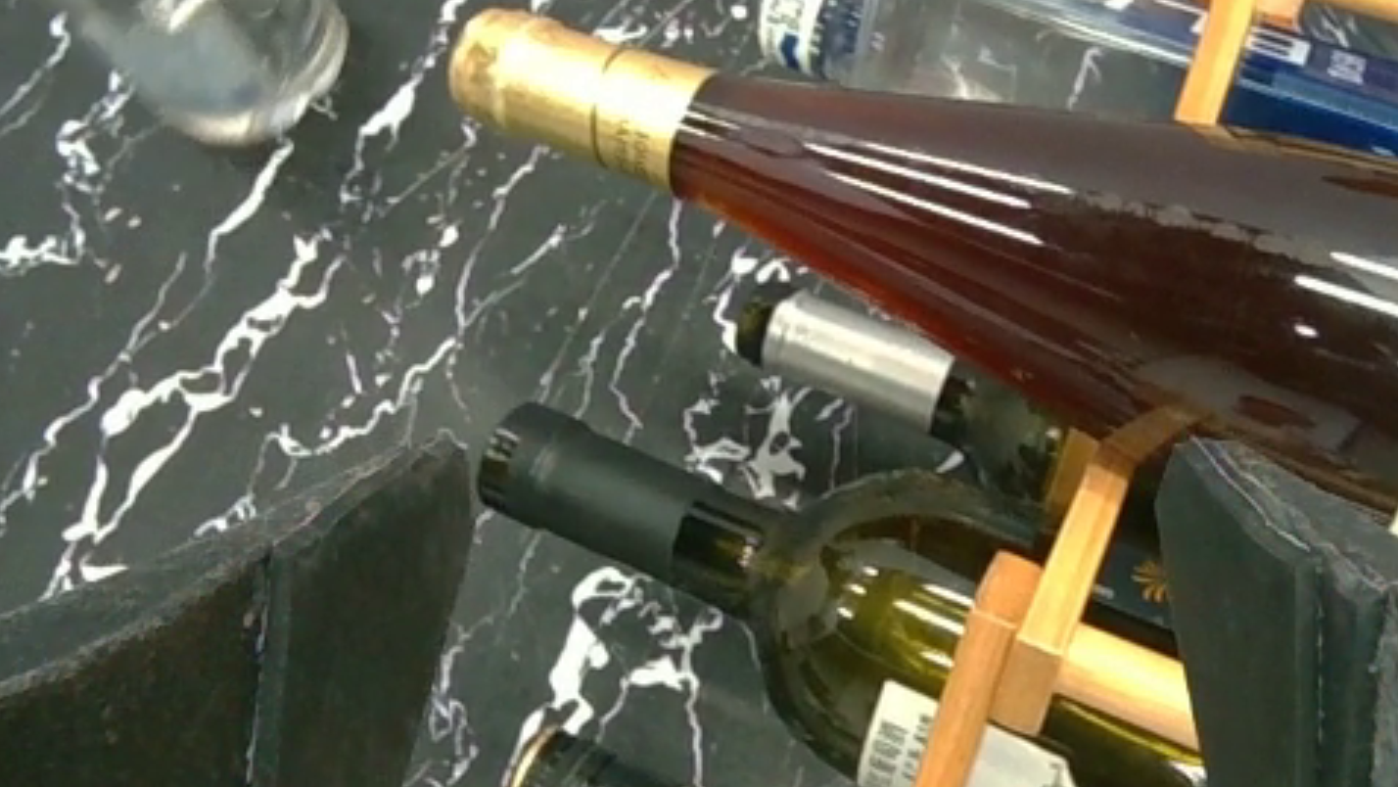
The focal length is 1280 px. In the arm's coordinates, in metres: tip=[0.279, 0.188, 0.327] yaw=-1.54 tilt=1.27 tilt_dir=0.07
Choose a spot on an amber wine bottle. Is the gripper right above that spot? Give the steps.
Amber wine bottle: at (841, 582)
Where the gripper would land: (919, 633)
Error right in the picture ≈ -0.017 m
Error up in the picture ≈ 0.013 m
Picture right, in the arm's axes = (cos(yaw), sin(yaw)) = (cos(-1.54), sin(-1.54)) = (0.031, -1.000)
Picture up, in the arm's axes = (-sin(yaw), cos(yaw)) = (1.000, 0.031)
Move = error right × picture right + error up × picture up = -0.017 × (0.031, -1.000) + 0.013 × (1.000, 0.031) = (0.012, 0.017) m
New position = tip + move = (0.279, 0.188) + (0.012, 0.017) = (0.291, 0.205) m
Length of the move = √(0.012² + 0.017²) = 0.021 m
Lined up (within 0.02 m)? 0.021 ≥ 0.02, so no
